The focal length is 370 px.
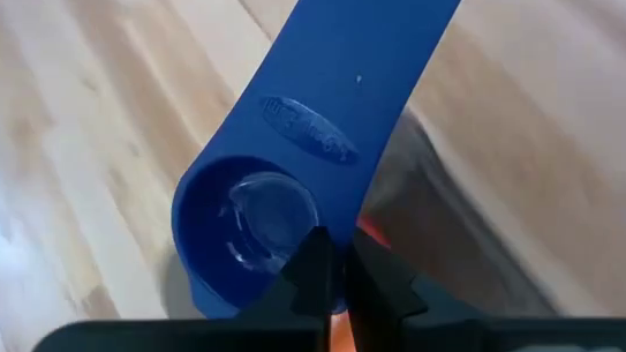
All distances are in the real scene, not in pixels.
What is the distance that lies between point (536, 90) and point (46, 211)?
0.386 m

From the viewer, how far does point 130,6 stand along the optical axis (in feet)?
1.042

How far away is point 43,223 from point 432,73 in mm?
344

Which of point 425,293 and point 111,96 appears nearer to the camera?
point 425,293

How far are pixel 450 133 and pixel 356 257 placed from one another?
0.153 metres

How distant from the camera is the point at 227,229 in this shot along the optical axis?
0.121 m

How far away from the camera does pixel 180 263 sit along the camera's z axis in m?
0.269

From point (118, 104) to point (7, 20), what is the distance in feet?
0.651

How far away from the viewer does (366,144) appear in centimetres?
9.2

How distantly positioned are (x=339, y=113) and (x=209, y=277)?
64 mm

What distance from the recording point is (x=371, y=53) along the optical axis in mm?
90

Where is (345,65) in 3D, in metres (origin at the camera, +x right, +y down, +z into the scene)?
(0.008, -0.027, 0.091)

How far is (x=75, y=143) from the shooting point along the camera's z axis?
321 millimetres

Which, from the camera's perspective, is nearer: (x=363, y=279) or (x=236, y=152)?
(x=363, y=279)

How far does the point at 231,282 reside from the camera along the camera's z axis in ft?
0.381

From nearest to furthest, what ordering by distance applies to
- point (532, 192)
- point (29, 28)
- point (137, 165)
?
1. point (532, 192)
2. point (137, 165)
3. point (29, 28)

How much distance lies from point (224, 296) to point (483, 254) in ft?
0.488

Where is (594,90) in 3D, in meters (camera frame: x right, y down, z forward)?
(0.144, -0.044, 0.194)

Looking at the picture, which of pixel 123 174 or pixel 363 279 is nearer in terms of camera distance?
pixel 363 279

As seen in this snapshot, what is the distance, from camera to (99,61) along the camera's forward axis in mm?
323

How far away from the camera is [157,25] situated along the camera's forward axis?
0.996 feet

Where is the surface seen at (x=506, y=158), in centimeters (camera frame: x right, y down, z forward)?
(10.4, -0.9, 20.4)

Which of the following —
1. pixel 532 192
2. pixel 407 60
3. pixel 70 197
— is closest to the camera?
pixel 407 60
